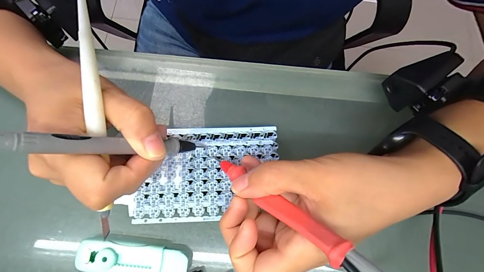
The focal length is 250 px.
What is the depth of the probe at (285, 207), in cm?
16.3
